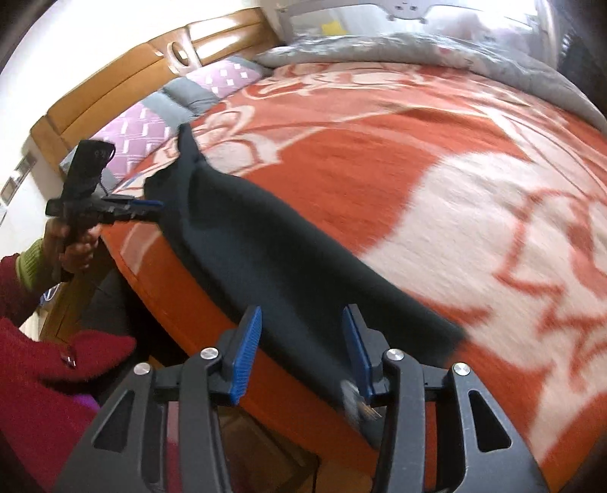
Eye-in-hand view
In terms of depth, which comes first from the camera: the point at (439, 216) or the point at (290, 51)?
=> the point at (439, 216)
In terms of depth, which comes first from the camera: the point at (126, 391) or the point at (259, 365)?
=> the point at (126, 391)
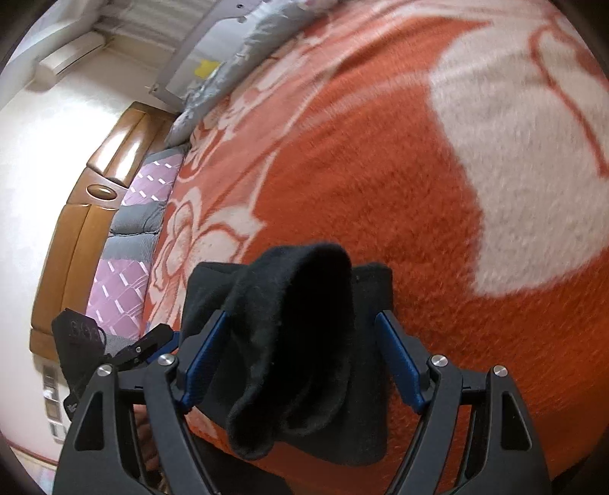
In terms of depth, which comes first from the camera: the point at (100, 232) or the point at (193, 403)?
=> the point at (193, 403)
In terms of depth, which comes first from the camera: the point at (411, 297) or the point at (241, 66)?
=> the point at (411, 297)
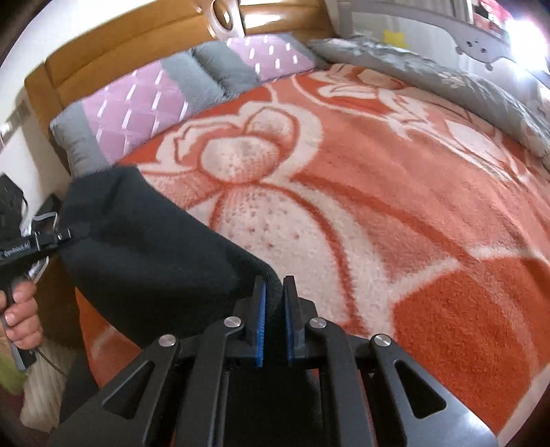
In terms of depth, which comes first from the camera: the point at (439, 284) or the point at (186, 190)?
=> the point at (439, 284)
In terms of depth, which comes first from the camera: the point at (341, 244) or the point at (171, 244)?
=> the point at (171, 244)
